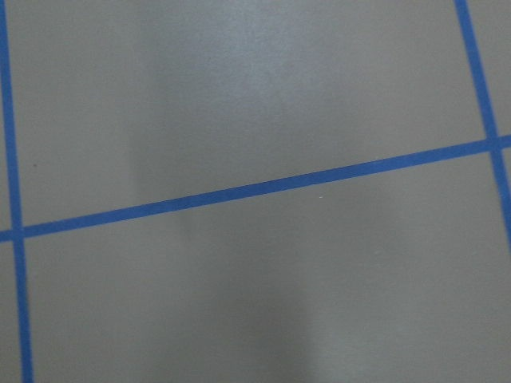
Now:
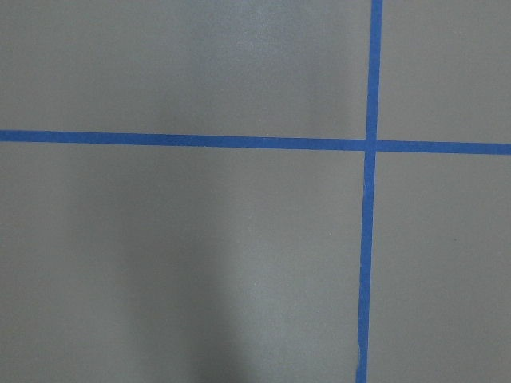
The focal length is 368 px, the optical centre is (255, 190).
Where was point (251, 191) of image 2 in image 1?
[309, 227]
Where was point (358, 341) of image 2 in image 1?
out of view
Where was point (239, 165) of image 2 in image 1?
[295, 200]
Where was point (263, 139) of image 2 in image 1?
[317, 172]
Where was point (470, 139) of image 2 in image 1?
out of view
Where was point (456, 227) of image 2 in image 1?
out of view
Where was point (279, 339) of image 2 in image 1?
out of view
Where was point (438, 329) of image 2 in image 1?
out of view
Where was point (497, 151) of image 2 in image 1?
out of view
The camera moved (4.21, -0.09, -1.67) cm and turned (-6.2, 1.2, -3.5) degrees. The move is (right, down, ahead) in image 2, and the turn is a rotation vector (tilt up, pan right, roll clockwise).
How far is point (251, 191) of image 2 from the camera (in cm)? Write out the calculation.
Match in image 1: (309, 227)
Lens distortion: small
Corrected for the turn = (309, 227) rotated by (6.2, -1.2, 3.5) degrees = (300, 190)
Parallax in x = 300 - 251 = 49 px
Pixels from centre = 300 - 255 = 45 px
Depth = (focal length * move right - pixels from centre * move ahead) / parallax = (368 * 4.21 - 45 * (-1.67)) / 49 = (1549.28 - (-75.15)) / 49 = 1624.43 / 49 = 33.2 cm
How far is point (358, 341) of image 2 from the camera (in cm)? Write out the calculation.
Match in image 1: out of view, so can't triangulate
Estimated depth: about 34.7 cm
